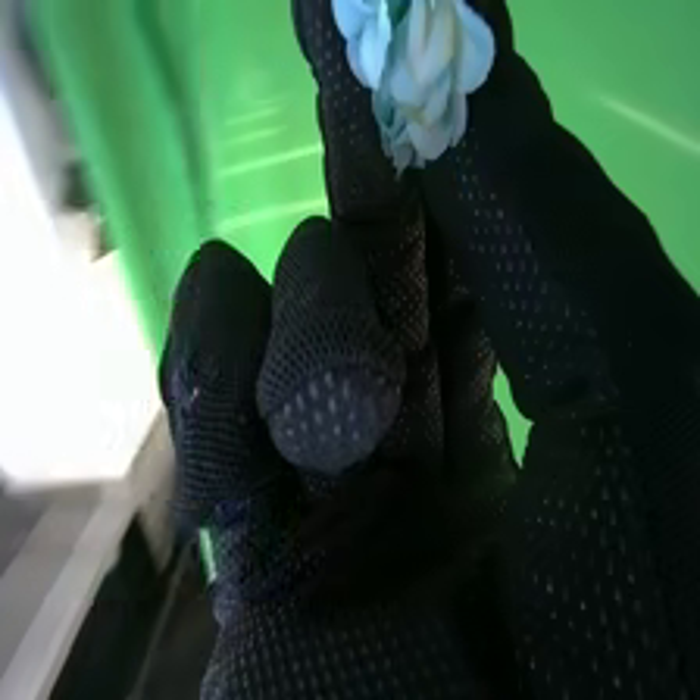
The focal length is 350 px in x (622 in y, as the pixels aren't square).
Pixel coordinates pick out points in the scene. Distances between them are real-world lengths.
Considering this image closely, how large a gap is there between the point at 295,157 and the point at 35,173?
2603 millimetres

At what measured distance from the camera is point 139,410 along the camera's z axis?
10.693 feet

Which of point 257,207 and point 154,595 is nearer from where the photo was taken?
point 257,207

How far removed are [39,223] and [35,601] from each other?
1.629 m

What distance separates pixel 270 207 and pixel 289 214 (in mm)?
44

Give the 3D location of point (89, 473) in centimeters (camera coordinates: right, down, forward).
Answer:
(-230.6, 62.1, 305.1)

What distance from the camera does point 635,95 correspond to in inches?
25.74

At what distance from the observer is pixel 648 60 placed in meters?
0.635

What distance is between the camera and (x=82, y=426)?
292.4 cm

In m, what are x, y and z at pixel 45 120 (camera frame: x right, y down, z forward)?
(-2.135, -0.884, 2.426)

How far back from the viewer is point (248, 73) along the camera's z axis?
2.454 ft

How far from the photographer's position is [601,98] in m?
0.652

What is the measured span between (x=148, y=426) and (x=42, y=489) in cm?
87.2

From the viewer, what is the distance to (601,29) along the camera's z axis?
626 mm

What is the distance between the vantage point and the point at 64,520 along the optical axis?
3.095 metres

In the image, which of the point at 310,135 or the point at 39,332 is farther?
the point at 39,332
